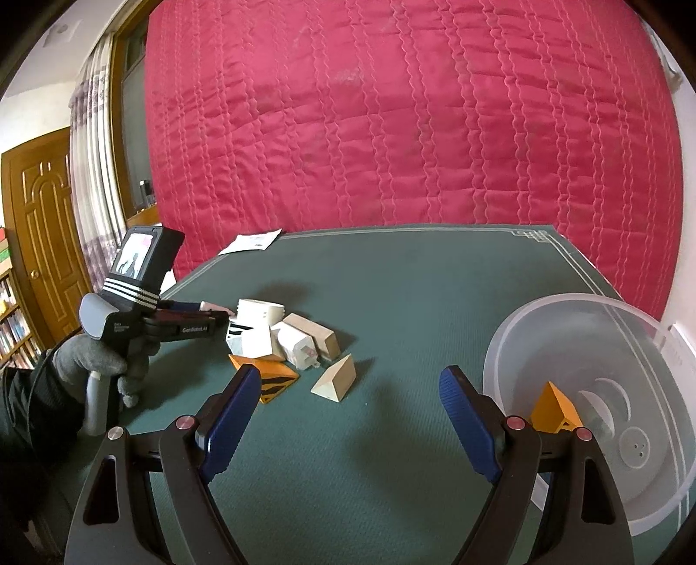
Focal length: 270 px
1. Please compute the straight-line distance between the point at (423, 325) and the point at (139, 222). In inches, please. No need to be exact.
75
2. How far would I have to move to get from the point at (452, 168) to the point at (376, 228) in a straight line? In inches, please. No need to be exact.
8
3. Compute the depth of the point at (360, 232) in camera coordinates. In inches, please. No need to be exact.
22
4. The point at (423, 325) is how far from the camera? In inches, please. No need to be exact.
10
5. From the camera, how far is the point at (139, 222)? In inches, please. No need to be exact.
53
